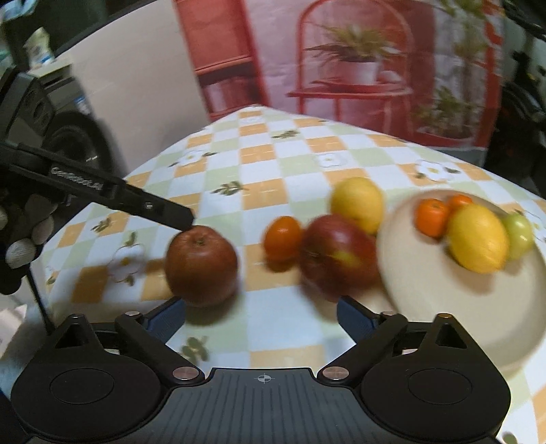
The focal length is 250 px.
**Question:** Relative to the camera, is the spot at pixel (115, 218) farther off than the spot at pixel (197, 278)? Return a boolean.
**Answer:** true

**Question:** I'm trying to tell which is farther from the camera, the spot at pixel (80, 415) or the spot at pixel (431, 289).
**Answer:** the spot at pixel (431, 289)

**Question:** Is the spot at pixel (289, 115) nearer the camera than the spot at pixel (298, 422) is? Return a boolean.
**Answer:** false

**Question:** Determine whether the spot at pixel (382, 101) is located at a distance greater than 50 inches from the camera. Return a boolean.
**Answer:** false

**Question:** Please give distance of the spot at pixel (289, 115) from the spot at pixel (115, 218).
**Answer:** around 15.5 inches

